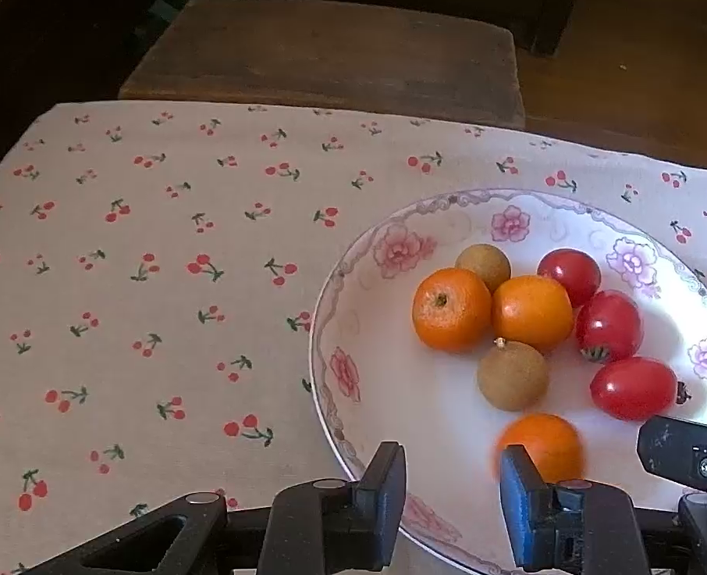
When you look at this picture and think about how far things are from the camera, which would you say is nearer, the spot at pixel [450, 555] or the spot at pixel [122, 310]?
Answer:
The spot at pixel [450, 555], by the look of it.
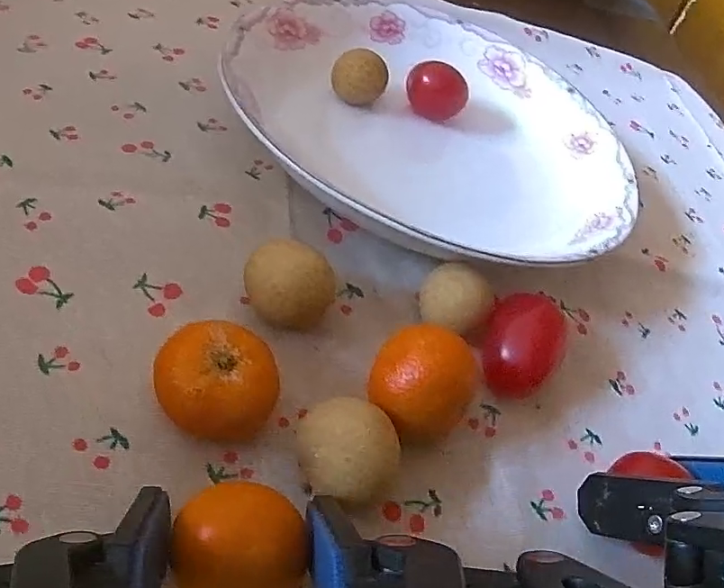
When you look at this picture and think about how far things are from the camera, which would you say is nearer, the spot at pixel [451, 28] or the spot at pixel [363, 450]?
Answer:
The spot at pixel [363, 450], by the look of it.
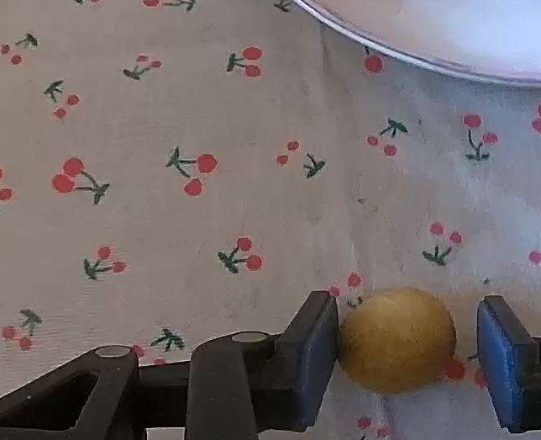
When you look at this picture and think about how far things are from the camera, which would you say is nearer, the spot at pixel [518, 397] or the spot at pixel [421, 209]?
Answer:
The spot at pixel [518, 397], by the look of it.
